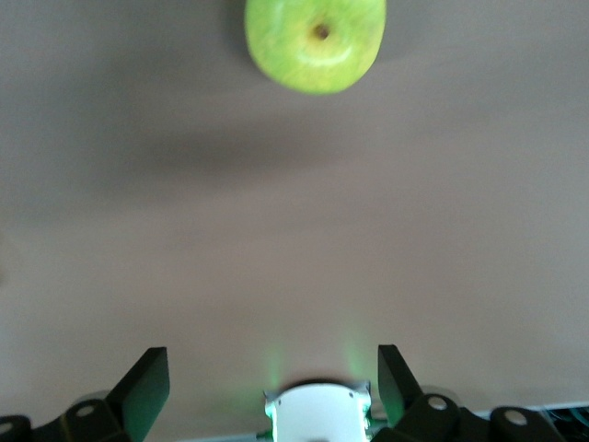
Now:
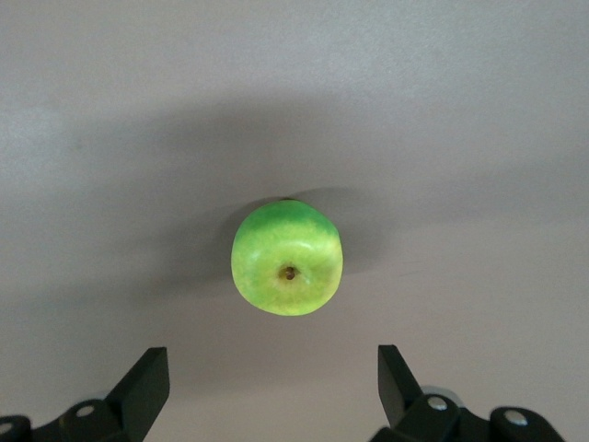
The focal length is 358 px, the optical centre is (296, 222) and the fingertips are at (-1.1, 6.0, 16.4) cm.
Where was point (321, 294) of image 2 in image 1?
[358, 62]
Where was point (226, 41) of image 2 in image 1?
out of view
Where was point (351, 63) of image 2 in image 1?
out of view
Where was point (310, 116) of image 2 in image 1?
out of view
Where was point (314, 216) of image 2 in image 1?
out of view
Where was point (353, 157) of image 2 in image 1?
out of view
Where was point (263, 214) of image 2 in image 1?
out of view
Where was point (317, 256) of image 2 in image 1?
[359, 3]
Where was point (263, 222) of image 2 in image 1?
out of view
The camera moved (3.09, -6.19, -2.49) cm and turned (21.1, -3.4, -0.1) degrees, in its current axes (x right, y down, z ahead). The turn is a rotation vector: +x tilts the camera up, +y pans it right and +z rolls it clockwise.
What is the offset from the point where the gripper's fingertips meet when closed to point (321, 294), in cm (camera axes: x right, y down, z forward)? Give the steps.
Same point in image 1: (358, 62)
Lens distortion: small
With the camera's turn undone = (358, 62) rotated by (-21.1, 3.4, 0.1) degrees = (374, 203)
Disparity in y = 203 - 294 = -91 px
Pixels from centre = 203 - 222 = -19 px
Depth = (focal length · move down - pixels from centre · move ahead) / disparity = (358 · (-6.19) - (-19) · (-2.49)) / (-91) = (-2216.02 - 47.31) / (-91) = -2263.33 / (-91) = 24.9 cm
Right of the camera = (x - centre x) · depth / focal length = (321 - 296) · 24.9 / 358 = 1.7 cm
Down from the camera = (y - centre y) · depth / focal length = (294 - 222) · 24.9 / 358 = 5.0 cm
Offset = (right, down, depth) - fingertips = (1.7, 5.0, 24.9) - (-1.1, 6.0, 16.4) = (2.8, -1.0, 8.5) cm
Between the fingers? no
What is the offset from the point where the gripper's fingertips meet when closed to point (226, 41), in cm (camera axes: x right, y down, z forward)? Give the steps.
Same point in image 1: out of view, so can't triangulate
Depth ≈ 24.4 cm
Right of the camera = (x - centre x) · depth / focal length = (226 - 296) · 24.4 / 358 = -4.8 cm
Down from the camera = (y - centre y) · depth / focal length = (41 - 222) · 24.4 / 358 = -12.3 cm
Offset = (right, down, depth) - fingertips = (-4.8, -12.3, 24.4) - (-1.1, 6.0, 16.4) = (-3.7, -18.3, 8.0) cm
Between the fingers? no
